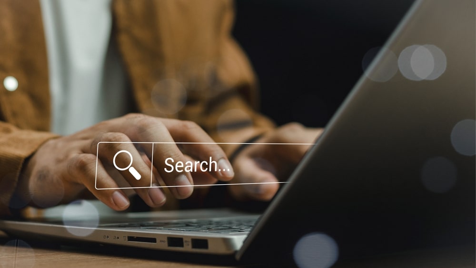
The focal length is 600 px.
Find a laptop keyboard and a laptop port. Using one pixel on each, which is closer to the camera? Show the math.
Laptop keyboard: pixel (197, 225), depth ≈ 55.4 cm
Laptop port: pixel (142, 239), depth ≈ 48.3 cm
Comparison: 48.3 < 55.4
Answer: laptop port
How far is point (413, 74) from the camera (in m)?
0.422
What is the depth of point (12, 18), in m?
0.764
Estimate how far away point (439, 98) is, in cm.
43.7
